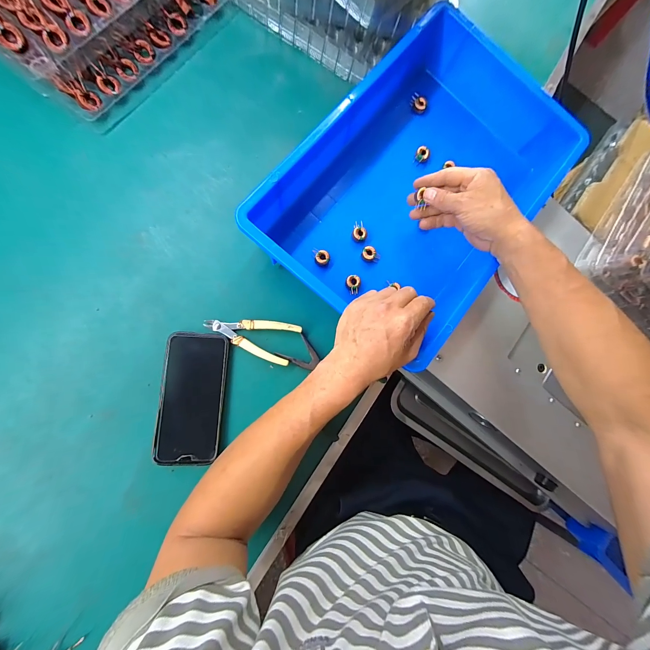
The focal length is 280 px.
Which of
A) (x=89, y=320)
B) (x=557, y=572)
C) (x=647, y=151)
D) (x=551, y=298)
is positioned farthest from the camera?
(x=557, y=572)

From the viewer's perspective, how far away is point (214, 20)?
0.42 metres

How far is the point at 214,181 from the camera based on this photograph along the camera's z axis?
393 millimetres

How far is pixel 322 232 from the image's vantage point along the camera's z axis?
0.41m

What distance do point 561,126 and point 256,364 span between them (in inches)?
21.82

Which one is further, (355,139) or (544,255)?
(355,139)

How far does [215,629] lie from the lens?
0.20 metres

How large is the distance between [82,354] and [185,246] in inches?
7.30

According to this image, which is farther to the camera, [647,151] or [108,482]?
[647,151]

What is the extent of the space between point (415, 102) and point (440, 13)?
0.310 ft

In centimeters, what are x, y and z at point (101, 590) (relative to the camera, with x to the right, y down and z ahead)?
(-26.1, 30.9, 32.1)

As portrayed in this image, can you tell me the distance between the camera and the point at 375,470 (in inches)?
20.44

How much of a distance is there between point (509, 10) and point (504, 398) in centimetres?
73.0

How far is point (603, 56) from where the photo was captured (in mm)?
1353

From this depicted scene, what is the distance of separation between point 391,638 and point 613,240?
567 millimetres

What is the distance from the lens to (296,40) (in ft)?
1.41

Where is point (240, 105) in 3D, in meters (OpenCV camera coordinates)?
(-0.126, -0.327, 0.410)

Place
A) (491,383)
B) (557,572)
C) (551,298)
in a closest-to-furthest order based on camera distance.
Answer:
1. (551,298)
2. (491,383)
3. (557,572)

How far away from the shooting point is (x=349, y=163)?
41.6 cm

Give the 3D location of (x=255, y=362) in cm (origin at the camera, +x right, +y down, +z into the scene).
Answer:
(-9.4, 5.1, 37.4)

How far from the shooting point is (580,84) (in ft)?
4.79

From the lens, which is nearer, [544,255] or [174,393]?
[544,255]

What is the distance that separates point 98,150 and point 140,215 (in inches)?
4.16
